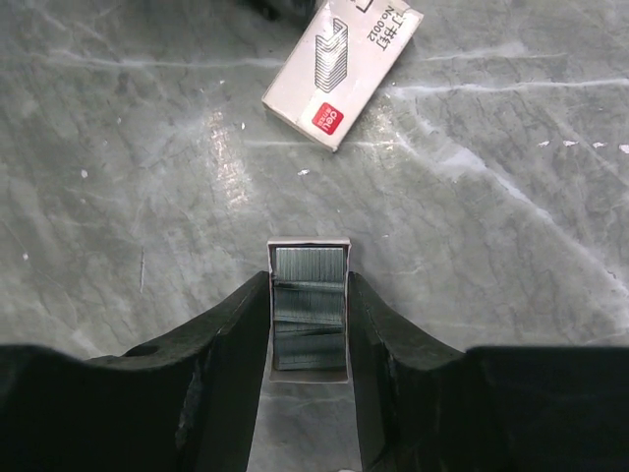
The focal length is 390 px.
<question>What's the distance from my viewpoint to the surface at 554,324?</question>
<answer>0.149 m</answer>
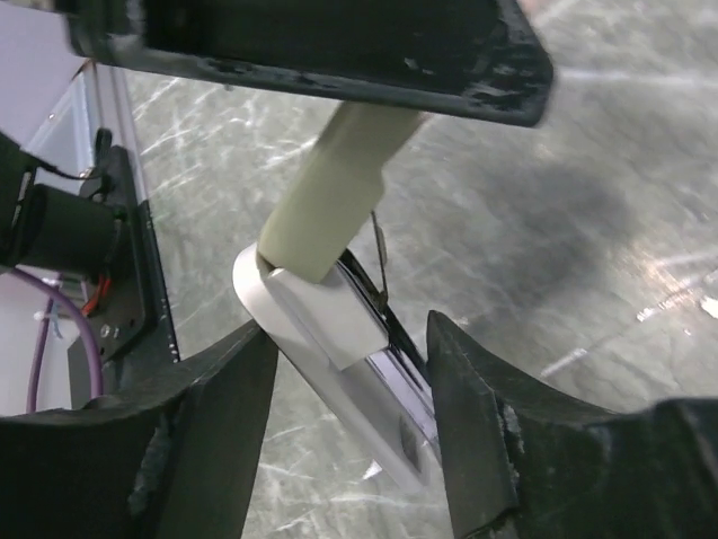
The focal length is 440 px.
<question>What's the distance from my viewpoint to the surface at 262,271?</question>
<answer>0.117 m</answer>
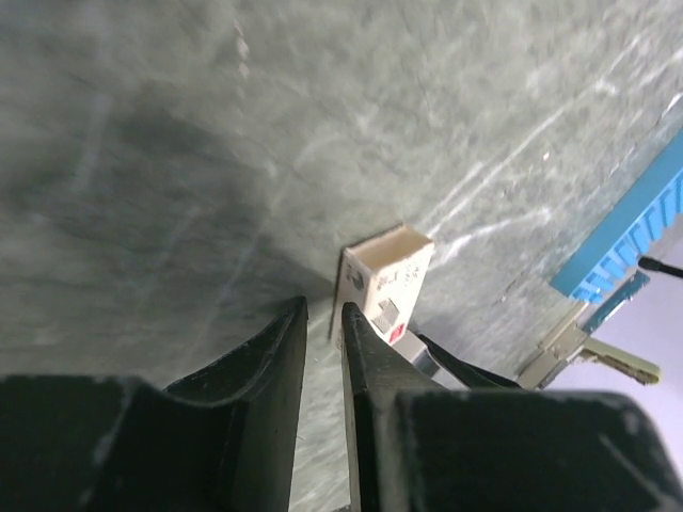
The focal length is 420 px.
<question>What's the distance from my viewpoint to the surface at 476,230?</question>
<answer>0.201 m</answer>
